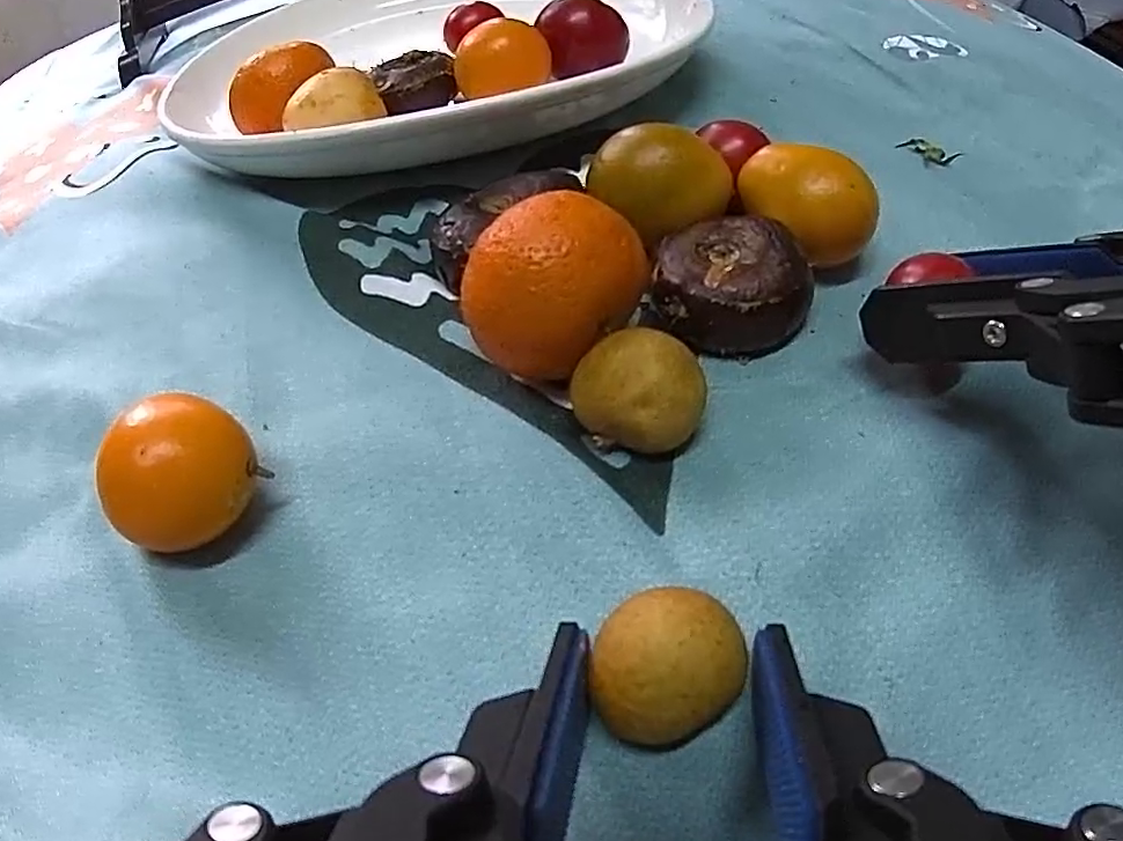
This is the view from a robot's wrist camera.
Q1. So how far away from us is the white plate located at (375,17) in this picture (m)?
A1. Roughly 0.324 m from the viewpoint.

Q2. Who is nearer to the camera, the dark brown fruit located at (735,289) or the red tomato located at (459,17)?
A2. Going with the dark brown fruit.

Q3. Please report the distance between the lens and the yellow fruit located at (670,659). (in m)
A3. The camera is 0.109 m from the yellow fruit located at (670,659).

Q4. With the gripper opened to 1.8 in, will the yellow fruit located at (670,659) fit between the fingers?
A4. Yes.

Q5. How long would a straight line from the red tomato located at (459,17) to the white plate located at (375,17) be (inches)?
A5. 4.2 in

